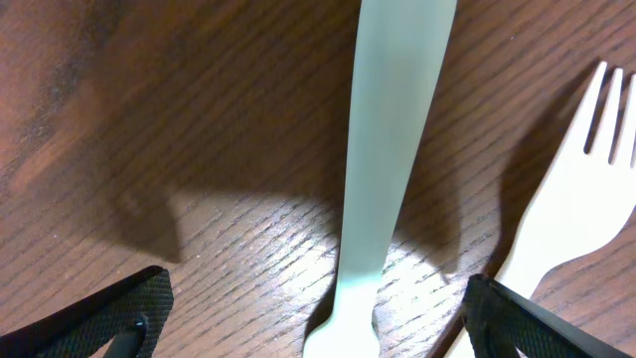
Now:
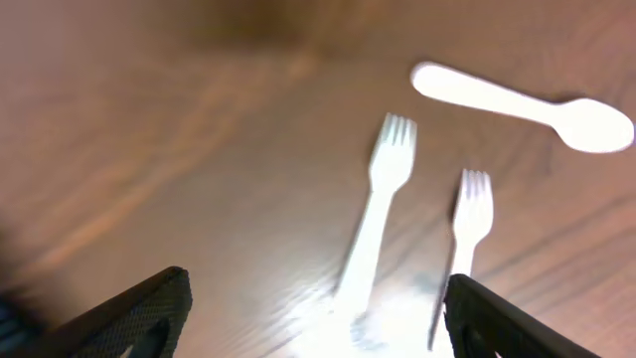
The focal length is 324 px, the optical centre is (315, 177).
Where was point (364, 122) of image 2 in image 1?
[523, 77]
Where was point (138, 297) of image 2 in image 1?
on the gripper
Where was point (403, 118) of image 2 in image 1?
out of view
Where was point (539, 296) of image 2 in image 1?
out of view
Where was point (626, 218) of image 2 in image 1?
out of view
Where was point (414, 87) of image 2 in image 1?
out of view
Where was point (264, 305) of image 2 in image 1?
out of view
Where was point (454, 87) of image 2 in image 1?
out of view
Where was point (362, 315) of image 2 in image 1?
out of view
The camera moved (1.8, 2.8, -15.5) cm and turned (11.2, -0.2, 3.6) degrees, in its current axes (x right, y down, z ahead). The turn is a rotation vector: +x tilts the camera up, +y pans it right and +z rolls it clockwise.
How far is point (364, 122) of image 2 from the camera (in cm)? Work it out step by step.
Match in image 1: (523, 77)
Lens distortion: small
Without the rotation = (523, 77) rotated by (-11.2, 0.2, -3.6) degrees = (511, 131)
Shift in x = 511 - 364 = 147 px
Pixels from centre = 511 - 315 = 196 px
Depth = (focal length * move right - pixels from centre * move ahead) / shift = (324 * 1.8 - 196 * (-15.5)) / 147 = (583.2 - (-3038)) / 147 = 3621.2 / 147 = 24.6 cm
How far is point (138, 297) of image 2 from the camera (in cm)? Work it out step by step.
Match in image 1: it moves with the camera, so can't triangulate
Estimated depth ≈ 7.1 cm
